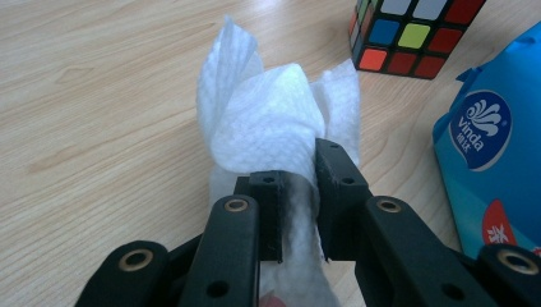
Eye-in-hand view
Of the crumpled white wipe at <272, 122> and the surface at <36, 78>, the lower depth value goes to the crumpled white wipe at <272, 122>.
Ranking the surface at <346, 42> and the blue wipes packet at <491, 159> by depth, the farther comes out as the surface at <346, 42>.
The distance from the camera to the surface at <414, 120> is 164 mm.
